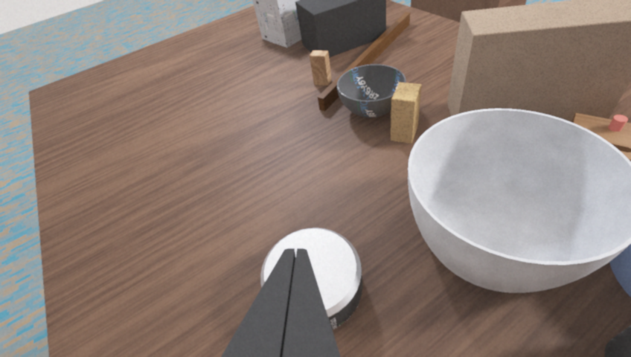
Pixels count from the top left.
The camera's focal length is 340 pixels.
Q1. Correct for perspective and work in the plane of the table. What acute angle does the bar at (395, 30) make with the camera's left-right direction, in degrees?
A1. 56°.

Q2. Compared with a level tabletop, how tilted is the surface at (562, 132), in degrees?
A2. 87°.

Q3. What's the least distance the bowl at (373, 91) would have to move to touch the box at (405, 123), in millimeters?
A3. 4 millimetres.

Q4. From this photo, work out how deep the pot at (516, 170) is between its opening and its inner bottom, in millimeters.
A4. 76 millimetres.

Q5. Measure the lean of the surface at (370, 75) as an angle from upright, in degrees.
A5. 16°.

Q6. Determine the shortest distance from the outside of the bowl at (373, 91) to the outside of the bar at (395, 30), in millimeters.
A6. 17 millimetres.

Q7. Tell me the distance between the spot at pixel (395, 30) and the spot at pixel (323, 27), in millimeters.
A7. 134 millimetres.

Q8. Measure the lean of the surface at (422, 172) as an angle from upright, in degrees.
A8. 13°.

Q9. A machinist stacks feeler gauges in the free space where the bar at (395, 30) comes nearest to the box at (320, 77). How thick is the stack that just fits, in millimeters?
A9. 21 millimetres.

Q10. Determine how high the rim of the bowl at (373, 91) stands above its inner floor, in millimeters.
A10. 40 millimetres.

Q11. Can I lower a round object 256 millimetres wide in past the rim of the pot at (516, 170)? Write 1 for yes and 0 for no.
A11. 0

